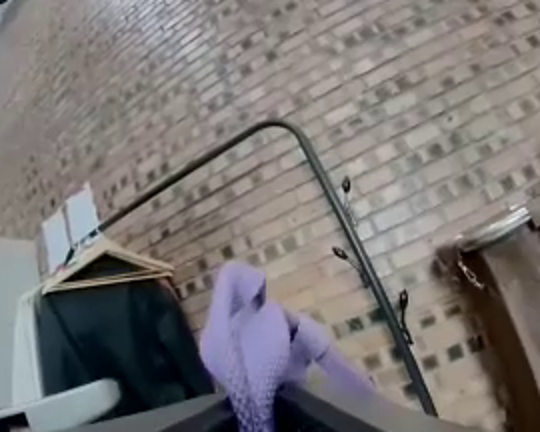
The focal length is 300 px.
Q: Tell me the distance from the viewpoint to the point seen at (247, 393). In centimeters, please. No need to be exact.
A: 9
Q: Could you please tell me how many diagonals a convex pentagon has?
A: A convex pentagon has five diagonals.
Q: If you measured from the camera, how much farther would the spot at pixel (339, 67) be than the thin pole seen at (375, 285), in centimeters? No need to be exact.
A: 36
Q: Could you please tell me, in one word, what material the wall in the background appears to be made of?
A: Brick
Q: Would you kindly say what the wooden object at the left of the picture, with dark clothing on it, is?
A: A clothes hanger
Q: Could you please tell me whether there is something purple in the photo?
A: Yes, there is something purple in the photo.
